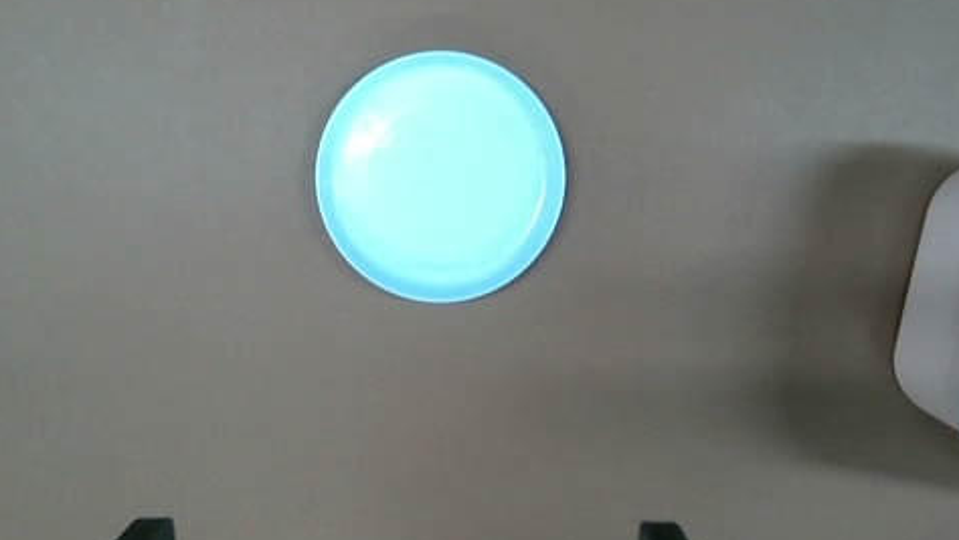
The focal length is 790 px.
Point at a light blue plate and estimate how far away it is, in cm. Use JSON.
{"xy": [442, 164], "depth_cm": 59.5}
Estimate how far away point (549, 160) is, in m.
0.59
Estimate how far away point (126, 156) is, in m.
0.60
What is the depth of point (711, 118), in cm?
59.6
